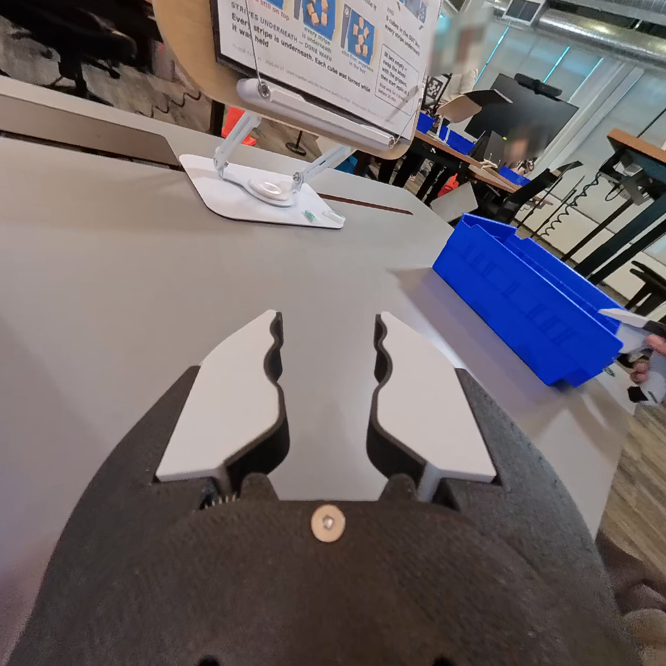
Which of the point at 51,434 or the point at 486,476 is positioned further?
the point at 51,434

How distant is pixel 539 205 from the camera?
373.6 cm

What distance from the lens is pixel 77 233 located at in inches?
9.36

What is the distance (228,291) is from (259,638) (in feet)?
0.84

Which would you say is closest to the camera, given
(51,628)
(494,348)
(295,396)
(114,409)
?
(51,628)

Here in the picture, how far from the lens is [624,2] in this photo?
3.51 m

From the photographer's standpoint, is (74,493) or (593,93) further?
(593,93)

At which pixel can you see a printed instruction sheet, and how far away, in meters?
(324, 47), 0.278 meters

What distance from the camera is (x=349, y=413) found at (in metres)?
0.23

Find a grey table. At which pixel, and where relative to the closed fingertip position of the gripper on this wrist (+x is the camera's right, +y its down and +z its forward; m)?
(126, 274), offset (-0.169, -0.039, 0.087)

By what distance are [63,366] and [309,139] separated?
4388 millimetres

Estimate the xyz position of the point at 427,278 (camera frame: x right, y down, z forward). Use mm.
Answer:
(162, -94, 480)

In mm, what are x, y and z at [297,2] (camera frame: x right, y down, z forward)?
(-32, -295, 250)

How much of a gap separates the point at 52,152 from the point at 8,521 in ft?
1.18

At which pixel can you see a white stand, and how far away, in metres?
[266,194], 0.414 metres

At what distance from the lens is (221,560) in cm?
4.5

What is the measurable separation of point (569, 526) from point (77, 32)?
219.7 cm

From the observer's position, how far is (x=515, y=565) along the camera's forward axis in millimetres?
45

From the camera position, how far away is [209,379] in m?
0.09

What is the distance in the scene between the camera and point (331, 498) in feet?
0.59
